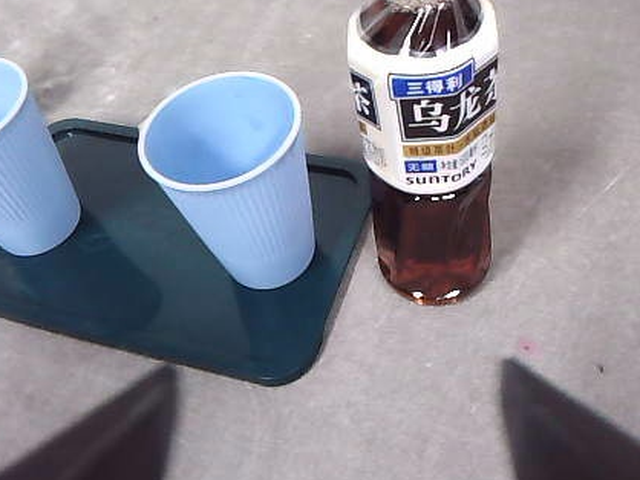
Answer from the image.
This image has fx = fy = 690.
Q1. Ignore everything else; how wide is the cup located at x=222, y=150 (mm)? Digits only.
A1. 73

Q2. Along its longest axis, how long is the cup located at x=222, y=150 (mm)? Digits only.
A2. 118

Q3. Checking: how far is the bottle located at x=423, y=40 from my camera right now (mm)? Digits only.
A3. 254

Q4. Quick one: depth of the tray (mm)? Digits only.
A4. 422

